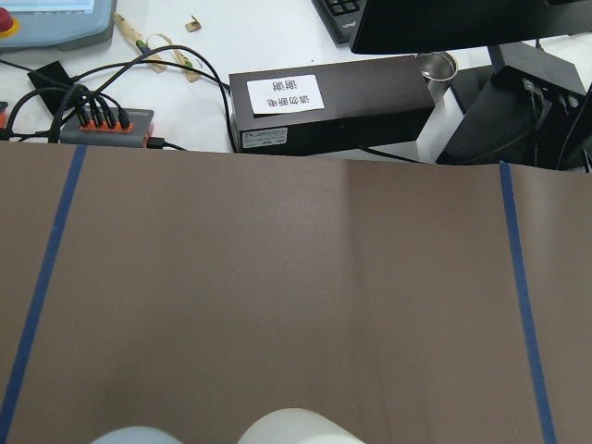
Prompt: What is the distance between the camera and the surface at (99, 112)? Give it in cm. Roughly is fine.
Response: 48 centimeters

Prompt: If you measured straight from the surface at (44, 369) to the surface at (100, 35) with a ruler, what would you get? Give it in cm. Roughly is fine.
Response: 43 centimeters

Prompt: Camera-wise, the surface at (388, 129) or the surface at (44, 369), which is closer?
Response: the surface at (44, 369)

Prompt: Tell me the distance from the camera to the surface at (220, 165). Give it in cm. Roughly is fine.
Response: 40 centimeters

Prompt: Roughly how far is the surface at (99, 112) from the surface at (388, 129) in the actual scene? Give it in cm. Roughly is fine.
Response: 33 centimeters

